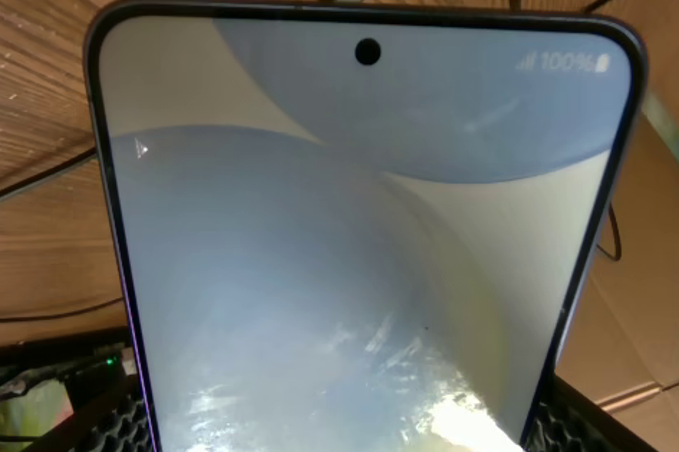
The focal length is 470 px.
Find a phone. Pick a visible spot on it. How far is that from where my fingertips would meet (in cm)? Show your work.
Where the fingertips would meet: pixel (322, 401), depth ≈ 9.5 cm
Phone: pixel (362, 154), depth ≈ 6.6 cm
Ahead = object depth - fingertip depth = 6.6 - 9.5 = -2.9 cm
Right of the fingertips ≈ 0.6 cm
Down from the fingertips ≈ -4.5 cm
Straight-line distance = sqrt(ahead^2 + right^2 + down^2) = sqrt((-2.9)^2 + 0.6^2 + (-4.5)^2) = 5.4 cm
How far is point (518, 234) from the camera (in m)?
0.070
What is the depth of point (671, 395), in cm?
76.7
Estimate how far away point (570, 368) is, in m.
0.826
